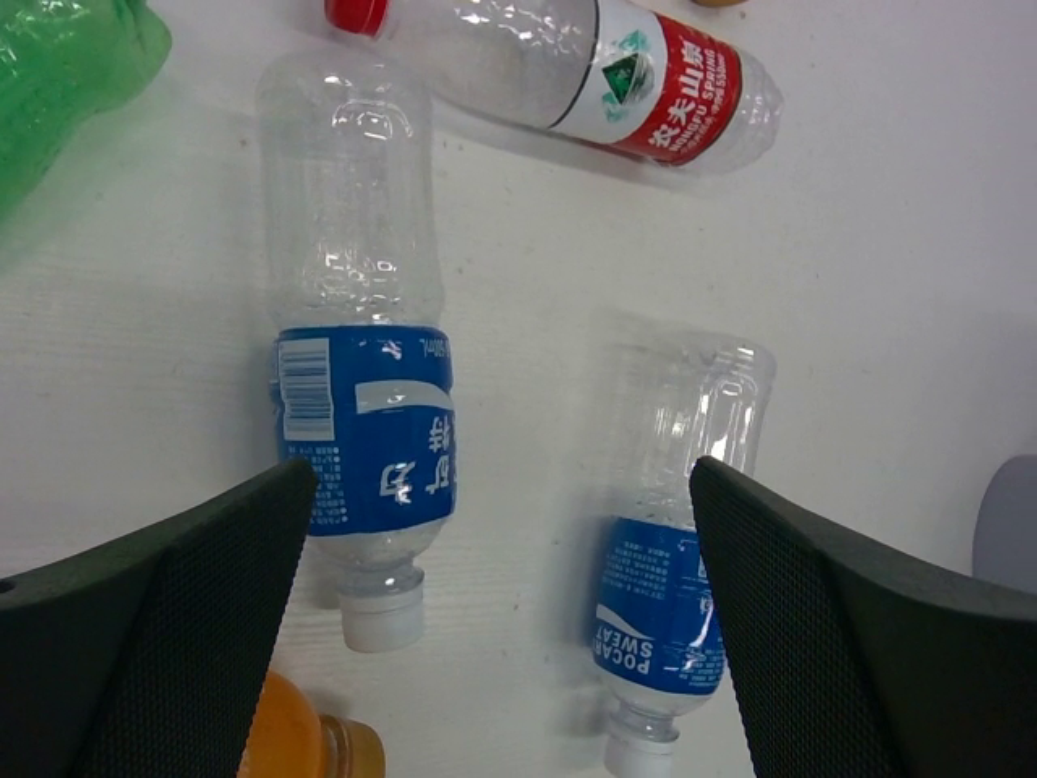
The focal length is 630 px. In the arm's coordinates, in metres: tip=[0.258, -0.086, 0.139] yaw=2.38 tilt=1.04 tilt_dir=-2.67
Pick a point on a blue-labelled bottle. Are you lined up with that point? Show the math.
Blue-labelled bottle: at (365, 436)
Going straight down, the gripper lands at: (395, 487)
Error right in the image: about -0.011 m
Error up in the image: about 0.017 m
Image right, in the arm's axes = (cos(yaw), sin(yaw)) = (cos(2.38), sin(2.38)) = (-0.724, 0.690)
Image up, in the arm's axes = (-sin(yaw), cos(yaw)) = (-0.690, -0.724)
Move = error right * image right + error up * image up = -0.011 * (-0.724, 0.690) + 0.017 * (-0.690, -0.724) = (-0.004, -0.020) m
Goal = tip + move = (0.258, -0.086) + (-0.004, -0.020) = (0.254, -0.106) m
Distance to move = sqrt((-0.004)^2 + (-0.020)^2) = 0.02040 m
Lined up (within 0.02 m)? 0.02040 >= 0.02, so no
